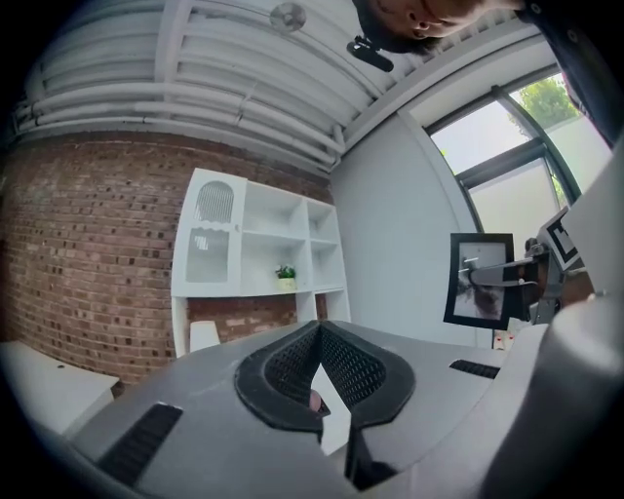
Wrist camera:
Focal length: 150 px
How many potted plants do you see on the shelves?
Just one.
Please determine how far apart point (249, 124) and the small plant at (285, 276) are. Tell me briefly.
roughly 122.0 cm
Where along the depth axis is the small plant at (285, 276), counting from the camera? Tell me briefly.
Depth: 93.7 cm.
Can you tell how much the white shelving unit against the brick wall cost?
No, I can't tell its price from the photo.
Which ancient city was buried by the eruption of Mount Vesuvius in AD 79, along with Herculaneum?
Pompeii.
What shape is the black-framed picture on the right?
Rectangular.
